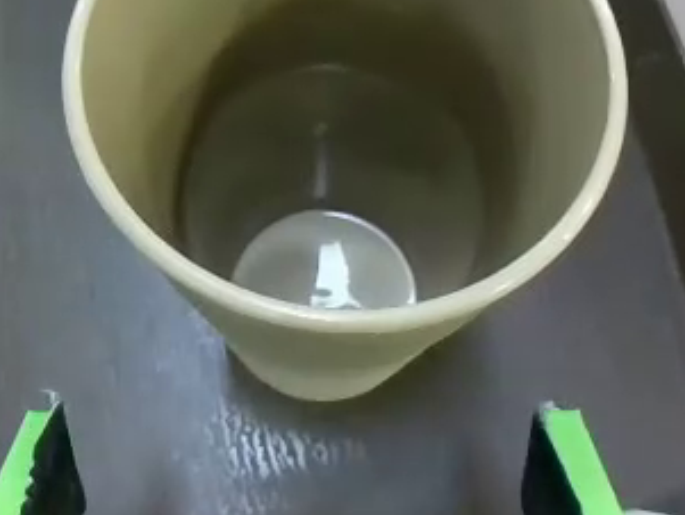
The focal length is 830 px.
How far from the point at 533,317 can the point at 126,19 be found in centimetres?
18.4

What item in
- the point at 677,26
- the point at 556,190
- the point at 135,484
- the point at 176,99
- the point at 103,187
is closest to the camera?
the point at 103,187

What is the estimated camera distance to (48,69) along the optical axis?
0.30 meters

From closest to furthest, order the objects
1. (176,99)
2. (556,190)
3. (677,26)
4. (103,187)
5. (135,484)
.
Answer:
(103,187) → (556,190) → (176,99) → (135,484) → (677,26)

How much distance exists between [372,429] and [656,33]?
177 mm

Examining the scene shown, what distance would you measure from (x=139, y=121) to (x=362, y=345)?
64 millimetres

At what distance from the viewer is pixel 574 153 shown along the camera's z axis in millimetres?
135

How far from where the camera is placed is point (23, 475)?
11.1 cm

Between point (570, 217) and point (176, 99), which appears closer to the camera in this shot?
point (570, 217)

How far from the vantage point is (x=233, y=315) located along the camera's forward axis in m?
0.12

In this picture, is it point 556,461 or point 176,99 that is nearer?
point 556,461

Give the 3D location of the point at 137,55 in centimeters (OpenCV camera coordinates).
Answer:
(-3.7, -3.6, 14.4)

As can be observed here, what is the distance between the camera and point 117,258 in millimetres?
275

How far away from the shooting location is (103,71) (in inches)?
5.10

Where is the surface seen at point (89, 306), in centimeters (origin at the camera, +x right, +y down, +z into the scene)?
(-8.5, 1.7, 27.0)

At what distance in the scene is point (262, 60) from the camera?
0.19 meters

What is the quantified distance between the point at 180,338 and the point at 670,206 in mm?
179

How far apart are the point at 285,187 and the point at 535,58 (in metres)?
0.11

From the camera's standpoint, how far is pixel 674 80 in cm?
28.3

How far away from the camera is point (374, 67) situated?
0.20m

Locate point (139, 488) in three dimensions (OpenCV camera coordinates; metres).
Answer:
(-0.064, 0.075, 0.253)

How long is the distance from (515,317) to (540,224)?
14.2 cm

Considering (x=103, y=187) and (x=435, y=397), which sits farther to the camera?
(x=435, y=397)
